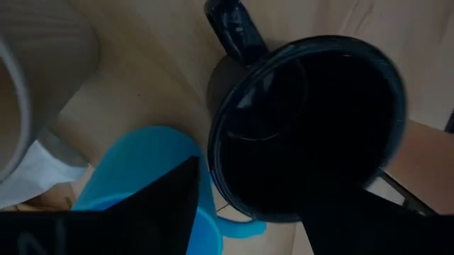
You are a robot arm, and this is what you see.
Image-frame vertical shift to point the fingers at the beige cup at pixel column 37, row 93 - Up.
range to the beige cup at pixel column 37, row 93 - 7.3 cm.
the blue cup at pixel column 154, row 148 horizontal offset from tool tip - Left 6.0 cm.
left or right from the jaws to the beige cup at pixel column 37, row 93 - Left.
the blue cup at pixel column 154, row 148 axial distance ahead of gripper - 4.5 cm.
